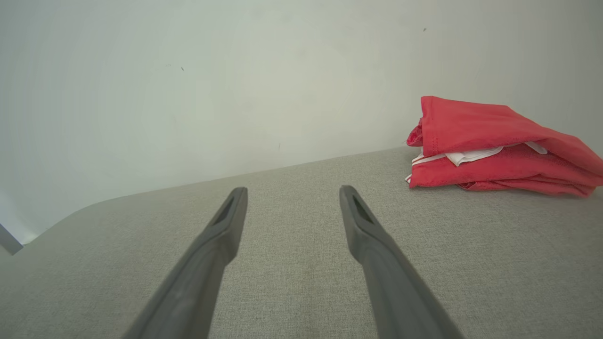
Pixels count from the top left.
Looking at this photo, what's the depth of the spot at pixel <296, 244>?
27.2 centimetres, roughly.
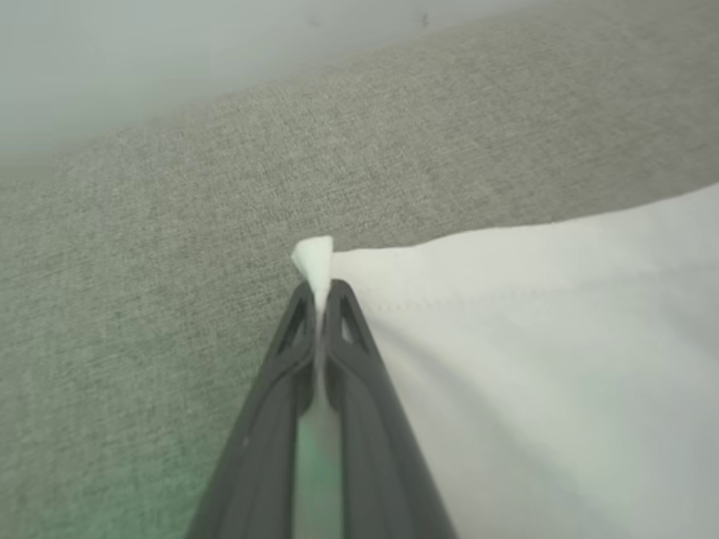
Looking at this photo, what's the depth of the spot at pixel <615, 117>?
13.7 centimetres, roughly.
